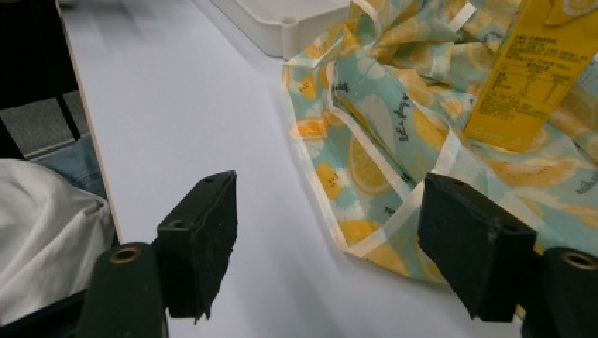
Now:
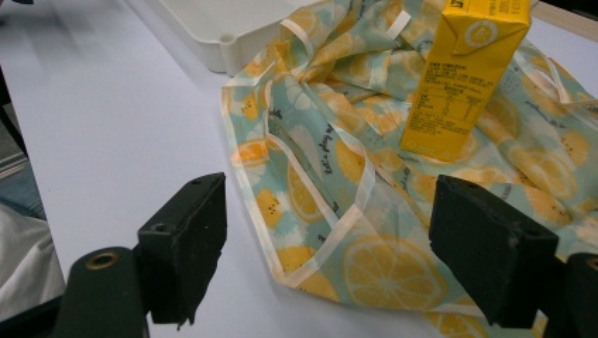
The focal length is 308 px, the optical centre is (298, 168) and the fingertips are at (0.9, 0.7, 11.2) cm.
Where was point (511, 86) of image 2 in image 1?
[589, 77]
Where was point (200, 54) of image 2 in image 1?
[259, 38]
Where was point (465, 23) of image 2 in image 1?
out of view
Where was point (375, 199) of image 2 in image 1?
[461, 163]
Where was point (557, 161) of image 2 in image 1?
out of view
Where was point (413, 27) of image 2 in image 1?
[479, 19]
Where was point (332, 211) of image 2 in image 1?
[403, 182]
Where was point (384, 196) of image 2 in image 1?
[471, 160]
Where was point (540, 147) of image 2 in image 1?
out of view
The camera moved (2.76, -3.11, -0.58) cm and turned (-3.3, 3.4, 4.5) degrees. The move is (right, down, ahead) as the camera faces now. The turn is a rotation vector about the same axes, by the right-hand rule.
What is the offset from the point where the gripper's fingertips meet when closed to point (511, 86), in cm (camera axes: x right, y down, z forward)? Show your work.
Same point in image 1: (589, 77)
Lens distortion: small
Corrected for the turn = (589, 77) rotated by (3.3, -3.4, -4.5) degrees = (553, 41)
Shift in y = 41 - 86 = -45 px
Pixels from centre = 41 - 168 = -127 px
Depth = (focal length * move down - pixels from centre * move ahead) / shift = (308 * (-3.11) - (-127) * (-0.58)) / (-45) = (-957.88 - 73.66) / (-45) = -1031.54 / (-45) = 22.9 cm
Right of the camera ~ 16.0 cm
Down from the camera ~ -6.2 cm
Offset = (right, down, depth) - fingertips = (16.0, -6.2, 22.9) - (0.9, 0.7, 11.2) = (15.1, -6.9, 11.7) cm
Between the fingers? no
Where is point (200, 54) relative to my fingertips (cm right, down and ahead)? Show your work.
Same point in image 1: (259, 38)
Lens distortion: small
Corrected for the turn = (259, 38) rotated by (3.3, -3.4, -4.5) degrees = (228, 19)
Shift in y = 19 - 54 = -35 px
Pixels from centre = 19 - 168 = -149 px
Depth = (focal length * move down - pixels from centre * move ahead) / shift = (308 * (-3.11) - (-149) * (-0.58)) / (-35) = (-957.88 - 86.42) / (-35) = -1044.3 / (-35) = 29.8 cm
Right of the camera ~ -9.5 cm
Down from the camera ~ -11.2 cm
Offset = (right, down, depth) - fingertips = (-9.5, -11.2, 29.8) - (0.9, 0.7, 11.2) = (-10.4, -11.9, 18.6) cm
Between the fingers? no
